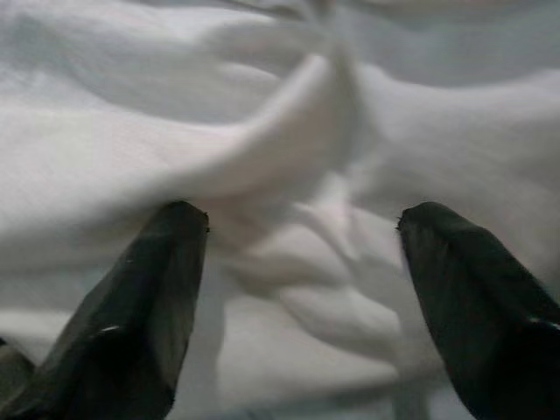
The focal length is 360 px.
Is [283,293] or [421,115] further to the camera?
[283,293]

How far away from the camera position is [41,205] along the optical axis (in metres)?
0.09

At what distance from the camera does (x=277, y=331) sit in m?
0.12

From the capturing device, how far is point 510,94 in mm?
80

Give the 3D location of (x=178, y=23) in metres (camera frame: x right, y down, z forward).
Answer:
(-0.027, -0.049, 0.096)

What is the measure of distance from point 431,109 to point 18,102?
0.376 feet

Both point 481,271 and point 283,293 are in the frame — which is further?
point 283,293

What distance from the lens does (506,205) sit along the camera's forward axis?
0.301ft

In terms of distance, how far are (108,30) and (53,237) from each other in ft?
0.18

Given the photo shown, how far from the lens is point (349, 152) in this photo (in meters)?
0.11

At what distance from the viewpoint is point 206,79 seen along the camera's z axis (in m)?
0.10

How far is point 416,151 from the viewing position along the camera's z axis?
0.09m

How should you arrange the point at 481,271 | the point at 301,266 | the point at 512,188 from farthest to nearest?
the point at 301,266
the point at 512,188
the point at 481,271

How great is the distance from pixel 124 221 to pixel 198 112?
0.04 metres

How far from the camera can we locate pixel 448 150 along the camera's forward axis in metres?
0.09

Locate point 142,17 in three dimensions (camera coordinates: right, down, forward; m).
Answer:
(-0.037, -0.051, 0.096)

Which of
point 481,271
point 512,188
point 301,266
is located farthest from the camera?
point 301,266

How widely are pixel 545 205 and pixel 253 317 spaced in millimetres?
88

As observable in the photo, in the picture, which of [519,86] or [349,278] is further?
[349,278]

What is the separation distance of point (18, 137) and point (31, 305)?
0.05m

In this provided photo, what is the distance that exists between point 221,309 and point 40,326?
52mm

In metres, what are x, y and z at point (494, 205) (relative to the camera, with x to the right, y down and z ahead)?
(0.057, 0.000, 0.094)

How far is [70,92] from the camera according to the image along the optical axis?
0.340 feet
